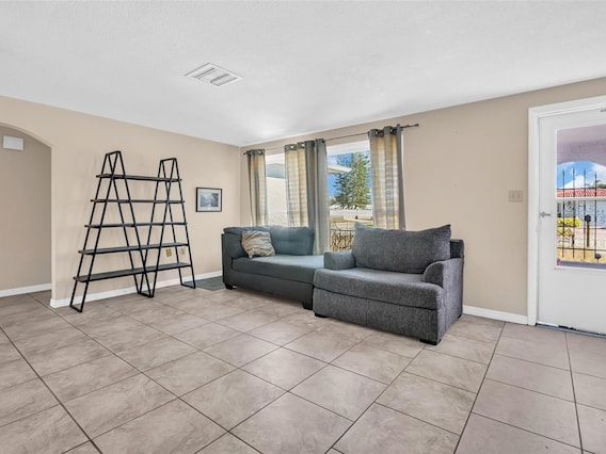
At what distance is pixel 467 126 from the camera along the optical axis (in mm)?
3574

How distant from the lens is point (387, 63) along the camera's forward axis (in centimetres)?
267

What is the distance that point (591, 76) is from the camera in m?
2.90

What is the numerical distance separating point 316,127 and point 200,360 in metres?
3.39

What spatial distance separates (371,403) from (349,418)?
202 millimetres

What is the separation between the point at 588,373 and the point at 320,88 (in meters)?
3.08

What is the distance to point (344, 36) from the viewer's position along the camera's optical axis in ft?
7.44

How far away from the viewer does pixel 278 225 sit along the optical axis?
17.4ft

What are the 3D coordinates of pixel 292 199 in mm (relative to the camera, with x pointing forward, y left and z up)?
(5076, 161, 420)

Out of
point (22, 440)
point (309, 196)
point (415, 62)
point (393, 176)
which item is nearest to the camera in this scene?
point (22, 440)

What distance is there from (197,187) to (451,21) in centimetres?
417

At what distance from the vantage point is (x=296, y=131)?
16.0ft

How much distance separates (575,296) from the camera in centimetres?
313

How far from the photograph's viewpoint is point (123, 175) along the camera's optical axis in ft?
13.0

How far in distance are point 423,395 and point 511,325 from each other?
6.01 feet

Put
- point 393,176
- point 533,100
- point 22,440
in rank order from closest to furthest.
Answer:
point 22,440 < point 533,100 < point 393,176

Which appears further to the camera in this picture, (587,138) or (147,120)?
(147,120)

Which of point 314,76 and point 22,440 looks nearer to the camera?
point 22,440

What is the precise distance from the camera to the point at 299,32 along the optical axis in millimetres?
2211

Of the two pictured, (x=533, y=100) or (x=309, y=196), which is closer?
(x=533, y=100)

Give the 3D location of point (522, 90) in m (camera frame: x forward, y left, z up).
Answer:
(3.20, -2.10, 1.32)

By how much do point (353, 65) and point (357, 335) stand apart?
7.57ft

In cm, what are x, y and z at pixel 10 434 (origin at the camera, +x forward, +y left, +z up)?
(161, 145, -103)
